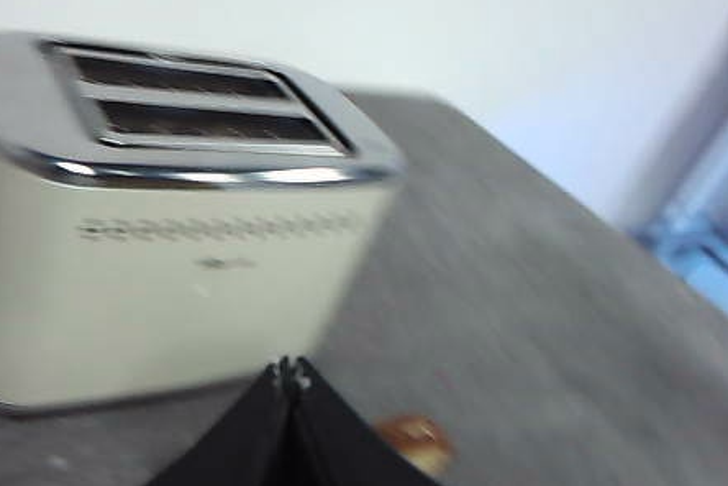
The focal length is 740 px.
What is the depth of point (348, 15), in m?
0.980
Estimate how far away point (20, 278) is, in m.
0.362
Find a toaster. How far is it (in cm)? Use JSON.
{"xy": [163, 215], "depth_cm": 36.6}
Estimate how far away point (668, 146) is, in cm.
148.8
